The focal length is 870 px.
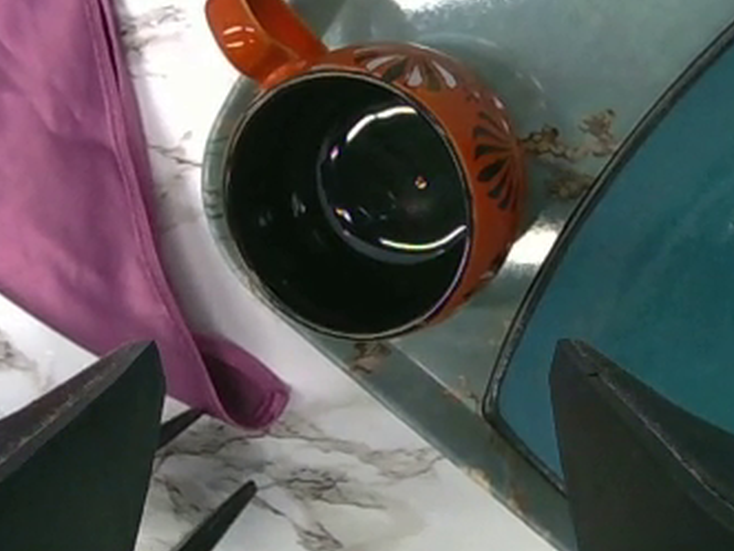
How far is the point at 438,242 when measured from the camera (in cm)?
26.5

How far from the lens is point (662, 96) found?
22.7cm

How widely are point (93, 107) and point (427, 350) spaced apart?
0.497ft

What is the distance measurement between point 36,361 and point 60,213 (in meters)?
0.071

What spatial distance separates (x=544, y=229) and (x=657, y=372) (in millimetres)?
55

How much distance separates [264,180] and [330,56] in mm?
40

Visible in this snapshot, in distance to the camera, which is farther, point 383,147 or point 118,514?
point 383,147

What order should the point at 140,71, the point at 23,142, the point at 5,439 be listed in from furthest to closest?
the point at 23,142
the point at 140,71
the point at 5,439

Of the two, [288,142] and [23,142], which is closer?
[288,142]

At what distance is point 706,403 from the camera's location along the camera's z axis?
249 millimetres

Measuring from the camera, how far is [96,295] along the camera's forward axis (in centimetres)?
34.5

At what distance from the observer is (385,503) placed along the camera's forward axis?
12.96 inches

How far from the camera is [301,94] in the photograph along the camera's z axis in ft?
0.755

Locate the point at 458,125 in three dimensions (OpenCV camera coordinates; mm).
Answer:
(23, -38, 216)

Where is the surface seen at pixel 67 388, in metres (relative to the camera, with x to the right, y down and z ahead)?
(-0.042, 0.016, 0.123)

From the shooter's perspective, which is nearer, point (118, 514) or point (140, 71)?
point (118, 514)

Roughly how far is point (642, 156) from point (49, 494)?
0.596 feet

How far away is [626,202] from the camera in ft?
0.782

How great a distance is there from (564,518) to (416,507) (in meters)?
0.059

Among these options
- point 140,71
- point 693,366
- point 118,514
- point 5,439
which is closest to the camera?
point 5,439

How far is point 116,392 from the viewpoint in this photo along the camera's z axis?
0.411 ft

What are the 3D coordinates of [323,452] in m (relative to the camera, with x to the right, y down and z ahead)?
(-0.016, 0.067, 0.332)

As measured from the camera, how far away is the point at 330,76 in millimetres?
220
